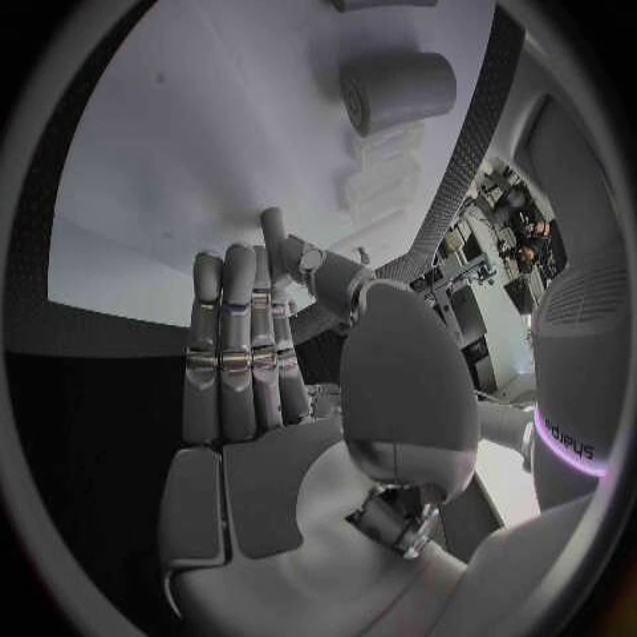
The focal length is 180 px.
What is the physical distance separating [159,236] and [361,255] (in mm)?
231

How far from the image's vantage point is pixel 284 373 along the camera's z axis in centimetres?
10.6

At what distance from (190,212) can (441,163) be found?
0.783ft

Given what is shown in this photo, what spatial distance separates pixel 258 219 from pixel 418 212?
219 mm

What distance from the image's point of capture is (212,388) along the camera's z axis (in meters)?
0.07

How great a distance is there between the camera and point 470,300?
39.05 inches

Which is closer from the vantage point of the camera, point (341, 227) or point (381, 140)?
point (381, 140)

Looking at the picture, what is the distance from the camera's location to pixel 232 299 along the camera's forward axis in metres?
0.08

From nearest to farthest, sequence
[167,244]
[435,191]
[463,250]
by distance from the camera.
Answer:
[167,244]
[435,191]
[463,250]

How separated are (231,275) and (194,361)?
3.8cm

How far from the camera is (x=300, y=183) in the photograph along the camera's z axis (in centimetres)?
12.1

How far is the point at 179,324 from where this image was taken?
21.2 cm

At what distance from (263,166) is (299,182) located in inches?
1.22

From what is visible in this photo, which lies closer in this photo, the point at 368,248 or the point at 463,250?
the point at 368,248

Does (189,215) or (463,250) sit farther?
(463,250)

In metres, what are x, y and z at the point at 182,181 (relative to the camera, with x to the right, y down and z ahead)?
(-0.078, -0.066, 0.078)

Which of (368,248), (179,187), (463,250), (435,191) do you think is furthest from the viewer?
(463,250)

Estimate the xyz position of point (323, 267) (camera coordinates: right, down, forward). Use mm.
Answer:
(5, -20, 88)

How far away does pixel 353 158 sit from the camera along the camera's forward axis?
115 millimetres

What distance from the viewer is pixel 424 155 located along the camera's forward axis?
12.4cm

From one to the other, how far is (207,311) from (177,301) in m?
0.14

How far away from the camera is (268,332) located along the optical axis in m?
0.10

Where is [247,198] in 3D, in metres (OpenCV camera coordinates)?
(-0.048, -0.069, 0.113)
